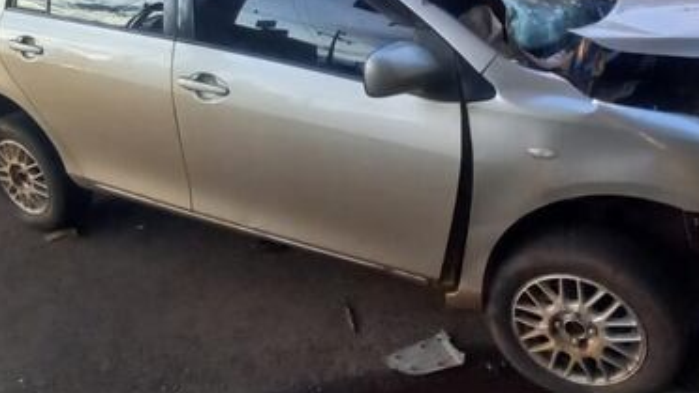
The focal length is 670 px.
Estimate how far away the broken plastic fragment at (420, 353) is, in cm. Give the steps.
Edge pixels: (389, 368), (453, 341)
Real size ≈ 28.7 cm
Apparent size = √((453 - 389)² + (368 - 341)²) = 69 px
Depth = focal length × real size / apparent size = 670 × 28.7 / 69 = 278.7 cm
